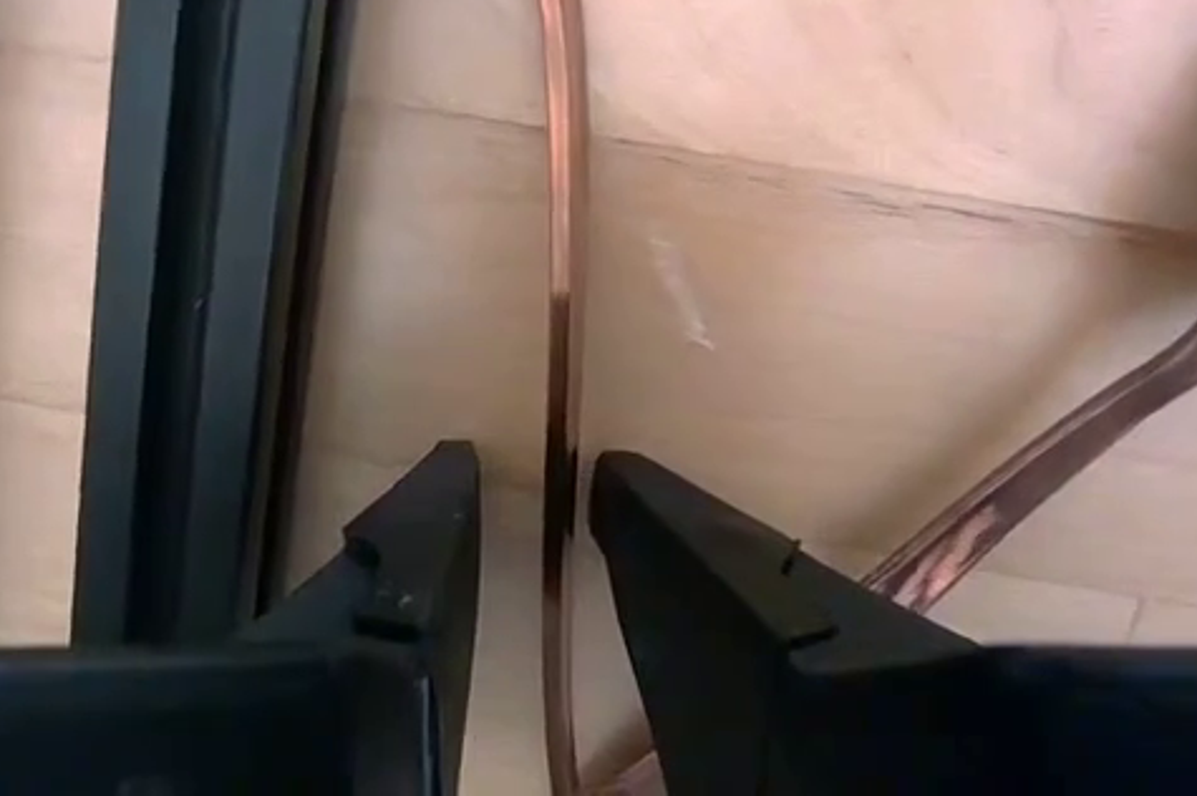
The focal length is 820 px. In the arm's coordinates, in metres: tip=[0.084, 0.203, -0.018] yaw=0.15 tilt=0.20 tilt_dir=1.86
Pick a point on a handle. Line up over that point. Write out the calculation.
Handle: pixel (555, 517)
Going straight down, the gripper lands at: (555, 492)
Gap right in the image ≈ -0.001 m
Gap up in the image ≈ 0.000 m
Image right, in the arm's axes = (cos(yaw), sin(yaw)) = (cos(0.15), sin(0.15)) = (0.989, 0.149)
Image up, in the arm's axes = (-sin(yaw), cos(yaw)) = (-0.149, 0.989)
Move = gap right × image right + gap up × image up = -0.001 × (0.989, 0.149) + 0.000 × (-0.149, 0.989) = (-0.001, 0.000) m
New position = tip + move = (0.084, 0.203) + (-0.001, 0.000) = (0.083, 0.203) m
Distance to move = √((-0.001)² + 0.000²) = 0.001 m
Lined up before moving (within 0.02 m)? 0.001 < 0.02, so yes
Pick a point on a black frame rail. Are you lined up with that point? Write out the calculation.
Black frame rail: pixel (212, 268)
Going straight down, the gripper lands at: (555, 492)
Gap right in the image ≈ -0.037 m
Gap up in the image ≈ 0.032 m
Image right, in the arm's axes = (cos(yaw), sin(yaw)) = (cos(0.15), sin(0.15)) = (0.989, 0.149)
Image up, in the arm's axes = (-sin(yaw), cos(yaw)) = (-0.149, 0.989)
Move = gap right × image right + gap up × image up = -0.037 × (0.989, 0.149) + 0.032 × (-0.149, 0.989) = (-0.041, 0.026) m
New position = tip + move = (0.084, 0.203) + (-0.041, 0.026) = (0.043, 0.229) m
Distance to move = √((-0.041)² + 0.026²) = 0.049 m
Lined up (within 0.02 m)? 0.049 ≥ 0.02, so no
